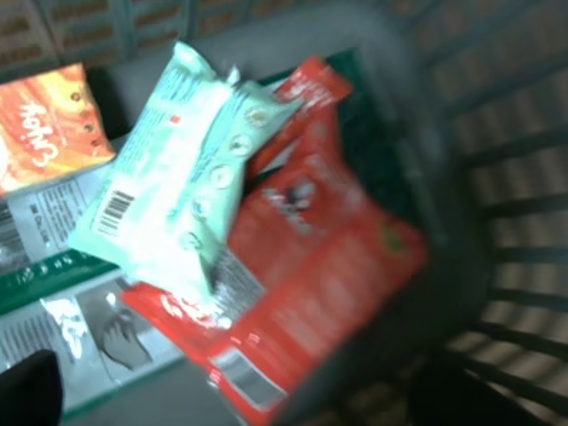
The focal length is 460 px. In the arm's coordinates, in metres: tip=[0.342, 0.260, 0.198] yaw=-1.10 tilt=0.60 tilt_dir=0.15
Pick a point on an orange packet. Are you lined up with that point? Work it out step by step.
Orange packet: pixel (19, 127)
Going straight down, the gripper lands at: (169, 306)
Offset right in the picture: about -0.076 m
Offset up in the picture: about 0.087 m
Picture right, in the arm's axes = (cos(yaw), sin(yaw)) = (cos(-1.10), sin(-1.10)) = (0.454, -0.891)
Picture up, in the arm's axes = (-sin(yaw), cos(yaw)) = (0.891, 0.454)
Move = offset right * picture right + offset up * picture up = -0.076 * (0.454, -0.891) + 0.087 * (0.891, 0.454) = (0.043, 0.107) m
New position = tip + move = (0.342, 0.260) + (0.043, 0.107) = (0.385, 0.367) m
Length of the move = sqrt(0.043^2 + 0.107^2) = 0.115 m
Lined up (within 0.02 m)? 0.115 >= 0.02, so no
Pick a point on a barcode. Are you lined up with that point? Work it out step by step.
Barcode: pixel (252, 383)
Going straight down, the gripper lands at: (169, 306)
Offset right in the picture: about 0.046 m
Offset up in the picture: about -0.042 m
Picture right, in the arm's axes = (cos(yaw), sin(yaw)) = (cos(-1.10), sin(-1.10)) = (0.454, -0.891)
Picture up, in the arm's axes = (-sin(yaw), cos(yaw)) = (0.891, 0.454)
Move = offset right * picture right + offset up * picture up = 0.046 * (0.454, -0.891) + (-0.042) * (0.891, 0.454) = (-0.017, -0.060) m
New position = tip + move = (0.342, 0.260) + (-0.017, -0.060) = (0.325, 0.200) m
Length of the move = sqrt((-0.017)^2 + (-0.060)^2) = 0.062 m
Lined up (within 0.02 m)? 0.062 >= 0.02, so no
